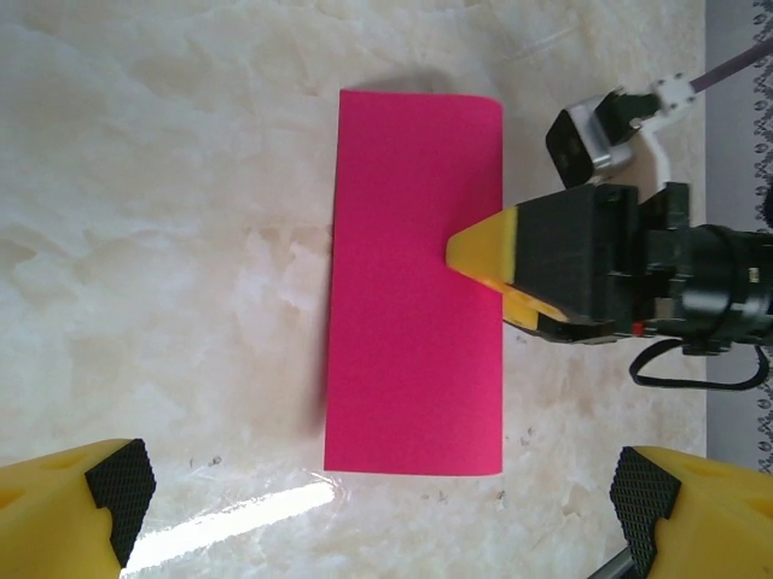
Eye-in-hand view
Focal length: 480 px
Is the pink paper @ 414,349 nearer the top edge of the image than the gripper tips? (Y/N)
Y.
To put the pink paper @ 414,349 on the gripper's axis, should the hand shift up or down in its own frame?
Down.
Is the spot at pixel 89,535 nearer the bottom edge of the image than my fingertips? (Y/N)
Y.
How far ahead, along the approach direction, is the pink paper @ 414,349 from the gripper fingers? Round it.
Approx. 5 inches.
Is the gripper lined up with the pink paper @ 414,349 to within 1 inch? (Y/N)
N
